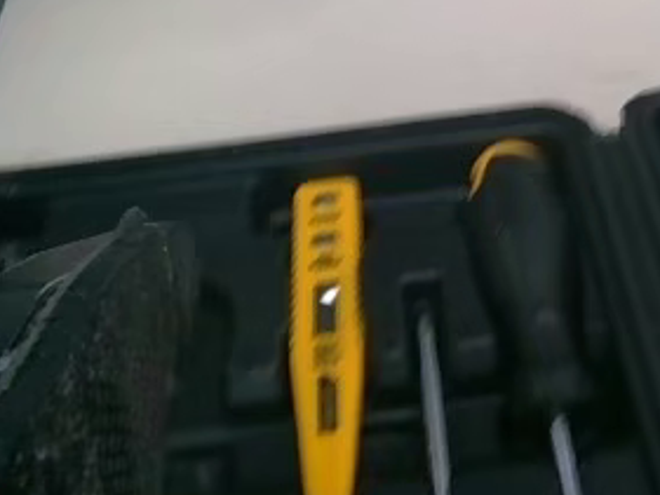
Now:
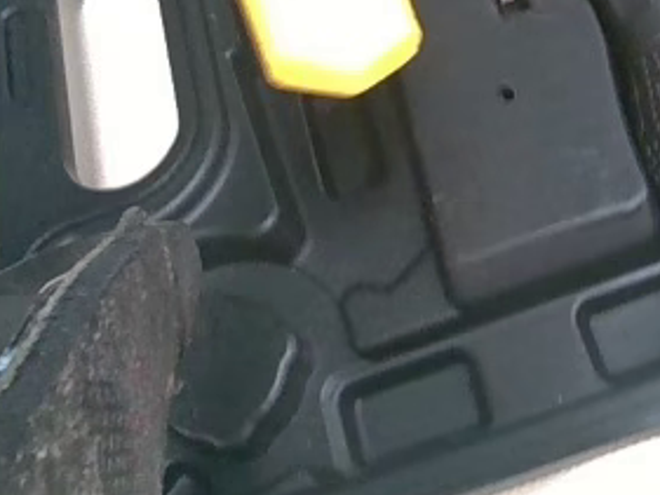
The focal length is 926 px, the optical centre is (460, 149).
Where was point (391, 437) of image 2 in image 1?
out of view
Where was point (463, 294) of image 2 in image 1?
out of view
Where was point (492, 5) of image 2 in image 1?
out of view
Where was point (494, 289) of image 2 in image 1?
out of view
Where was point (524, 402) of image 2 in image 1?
out of view
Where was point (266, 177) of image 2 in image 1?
out of view
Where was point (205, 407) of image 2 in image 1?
out of view
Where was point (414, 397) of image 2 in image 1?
out of view
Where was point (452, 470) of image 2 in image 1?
out of view
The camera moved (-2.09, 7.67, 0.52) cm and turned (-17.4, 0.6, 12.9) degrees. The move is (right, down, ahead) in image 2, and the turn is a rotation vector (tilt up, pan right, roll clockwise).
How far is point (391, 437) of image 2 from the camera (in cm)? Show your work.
Match in image 1: out of view, so can't triangulate
Estimated depth ~ 16.6 cm
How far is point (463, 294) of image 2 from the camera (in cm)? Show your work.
Match in image 1: out of view, so can't triangulate
Estimated depth ~ 16.9 cm
